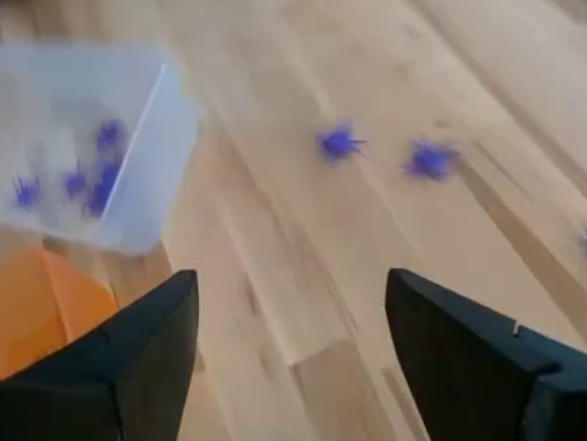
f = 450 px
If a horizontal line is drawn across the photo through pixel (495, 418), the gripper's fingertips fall above it.
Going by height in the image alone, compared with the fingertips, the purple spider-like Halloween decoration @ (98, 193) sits higher.
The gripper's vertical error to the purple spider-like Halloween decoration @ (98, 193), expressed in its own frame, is 5 centimeters down.
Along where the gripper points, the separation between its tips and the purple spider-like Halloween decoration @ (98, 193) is 21 centimeters.
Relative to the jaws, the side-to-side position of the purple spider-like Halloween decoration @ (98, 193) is 13 centimeters to the left.
